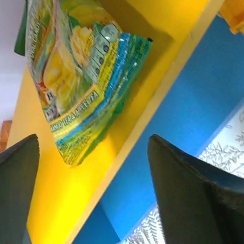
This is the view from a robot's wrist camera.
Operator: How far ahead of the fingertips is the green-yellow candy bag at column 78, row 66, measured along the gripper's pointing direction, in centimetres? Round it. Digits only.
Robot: 5
